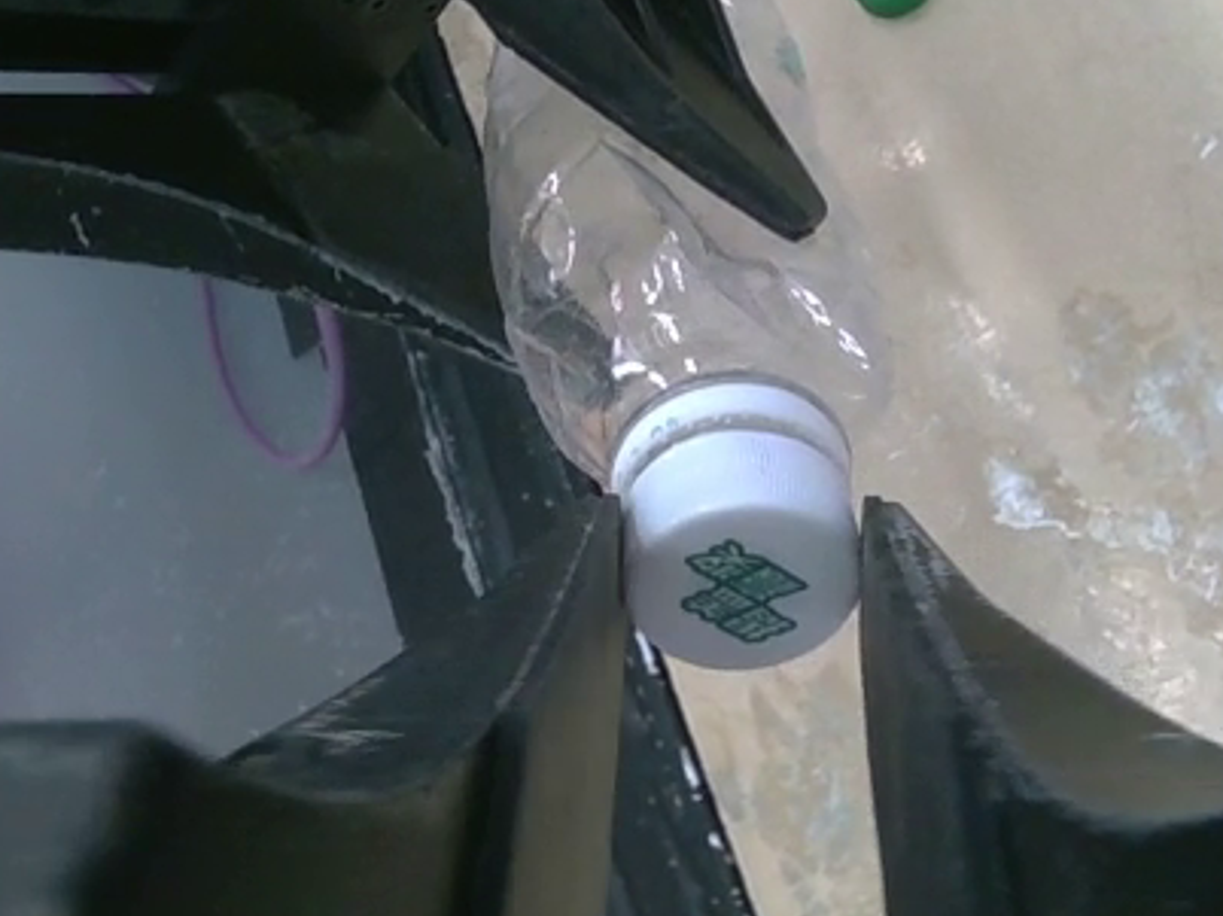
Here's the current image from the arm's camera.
[request] With the gripper opened to 1 centimeter, will the white cap fit between the fingers?
[reply] No
[request] How far back from the lens is the white cap?
[reply] Around 13.9 centimeters
